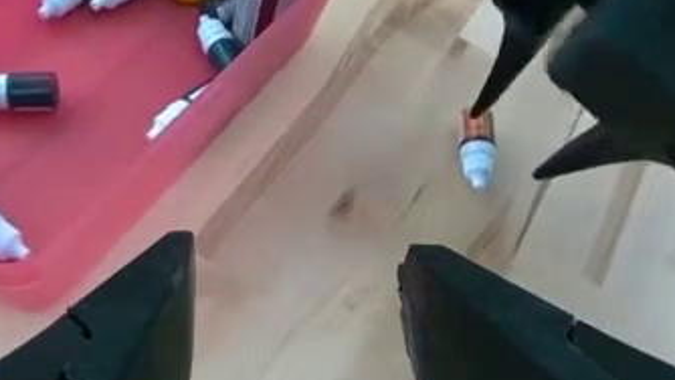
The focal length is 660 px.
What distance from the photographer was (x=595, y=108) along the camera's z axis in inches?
9.17

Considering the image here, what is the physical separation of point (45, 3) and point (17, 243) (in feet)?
0.478

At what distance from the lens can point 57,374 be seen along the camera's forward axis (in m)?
0.059

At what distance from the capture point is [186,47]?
1.176ft

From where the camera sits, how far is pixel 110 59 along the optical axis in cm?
34.2

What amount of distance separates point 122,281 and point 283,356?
0.699 ft

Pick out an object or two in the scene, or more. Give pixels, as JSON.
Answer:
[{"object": "tray", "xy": [81, 213]}]

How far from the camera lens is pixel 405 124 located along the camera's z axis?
1.209 feet

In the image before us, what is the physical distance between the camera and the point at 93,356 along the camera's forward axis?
63 mm

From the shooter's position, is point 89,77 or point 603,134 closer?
point 603,134

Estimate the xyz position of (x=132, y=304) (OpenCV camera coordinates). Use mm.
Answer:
(-24, 13, 75)

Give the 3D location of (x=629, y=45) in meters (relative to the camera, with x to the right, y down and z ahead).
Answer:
(0.088, -0.045, 0.211)

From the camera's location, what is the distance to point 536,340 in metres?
0.075

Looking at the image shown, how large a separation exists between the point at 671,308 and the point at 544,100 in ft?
0.429

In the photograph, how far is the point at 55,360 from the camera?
0.061 meters

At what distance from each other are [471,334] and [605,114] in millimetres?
170

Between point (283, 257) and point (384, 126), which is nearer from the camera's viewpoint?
point (283, 257)

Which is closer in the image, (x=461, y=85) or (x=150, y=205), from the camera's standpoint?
(x=150, y=205)
